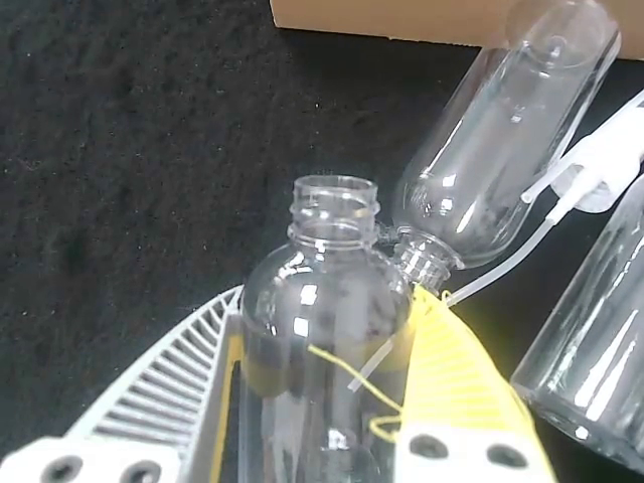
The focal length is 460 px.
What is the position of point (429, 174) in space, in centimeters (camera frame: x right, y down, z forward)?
(3.8, -2.0, 14.9)

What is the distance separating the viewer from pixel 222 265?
0.17 meters

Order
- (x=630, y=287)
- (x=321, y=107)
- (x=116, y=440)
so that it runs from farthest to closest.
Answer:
(x=321, y=107) → (x=630, y=287) → (x=116, y=440)

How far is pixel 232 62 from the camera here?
199 mm

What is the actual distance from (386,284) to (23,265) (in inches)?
6.03

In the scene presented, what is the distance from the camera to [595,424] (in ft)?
0.41

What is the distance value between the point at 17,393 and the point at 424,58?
0.671ft

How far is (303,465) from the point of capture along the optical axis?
108 millimetres

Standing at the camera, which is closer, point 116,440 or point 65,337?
point 116,440

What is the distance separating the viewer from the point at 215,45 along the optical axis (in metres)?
0.20

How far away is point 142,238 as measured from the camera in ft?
0.60

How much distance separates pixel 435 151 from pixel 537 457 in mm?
102

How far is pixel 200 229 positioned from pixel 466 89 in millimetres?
112

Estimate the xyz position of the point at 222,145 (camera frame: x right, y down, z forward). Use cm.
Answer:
(-3.6, -3.7, 19.0)

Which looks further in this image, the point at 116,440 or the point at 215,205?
the point at 215,205

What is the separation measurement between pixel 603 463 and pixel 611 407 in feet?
0.11

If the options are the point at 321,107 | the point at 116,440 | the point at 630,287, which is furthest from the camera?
the point at 321,107

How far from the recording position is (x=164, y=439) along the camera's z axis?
0.08 metres

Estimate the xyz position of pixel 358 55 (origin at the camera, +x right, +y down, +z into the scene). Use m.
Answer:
(0.020, -0.075, 0.193)

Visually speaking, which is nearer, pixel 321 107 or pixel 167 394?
pixel 167 394

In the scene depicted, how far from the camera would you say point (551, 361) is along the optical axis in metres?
0.14

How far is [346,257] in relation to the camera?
110 millimetres

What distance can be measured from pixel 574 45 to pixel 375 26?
7.3cm
